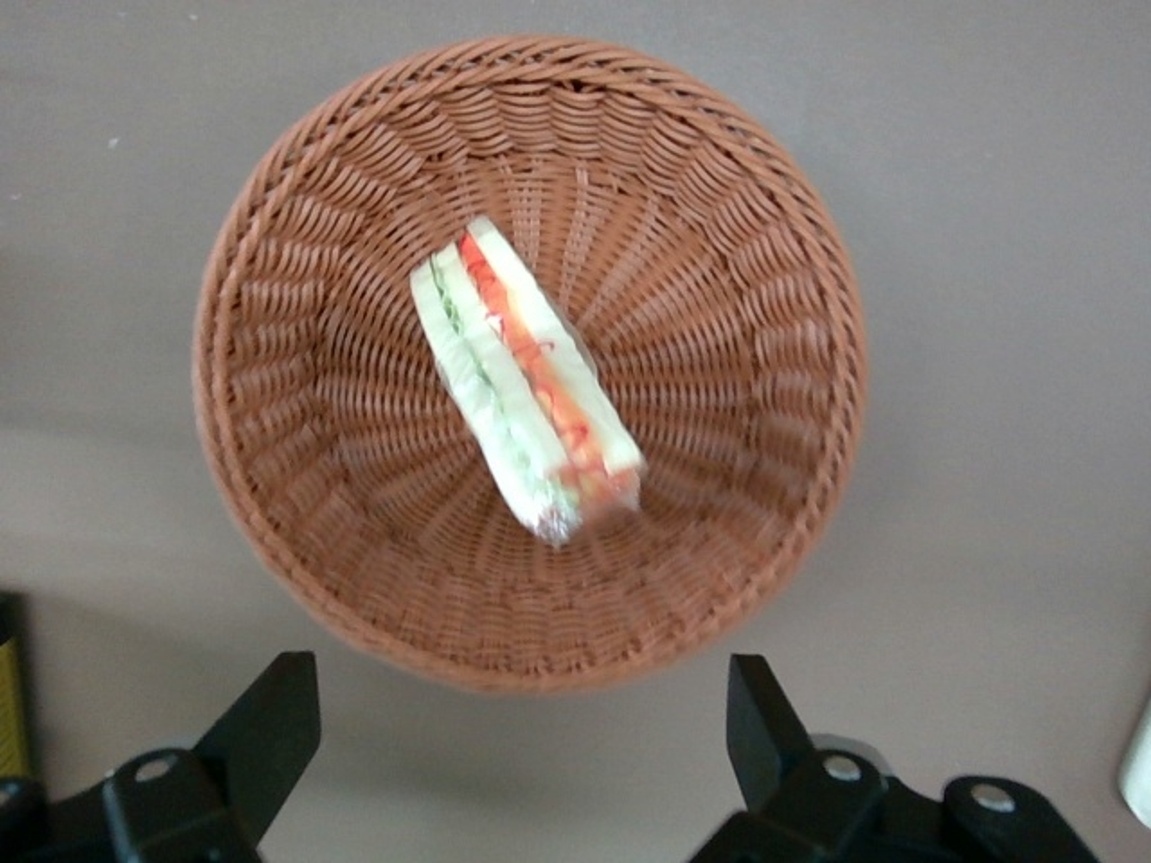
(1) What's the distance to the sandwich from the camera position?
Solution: 26.2 cm
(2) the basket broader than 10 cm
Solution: Yes
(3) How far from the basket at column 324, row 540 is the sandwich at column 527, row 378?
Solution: 15.1 cm
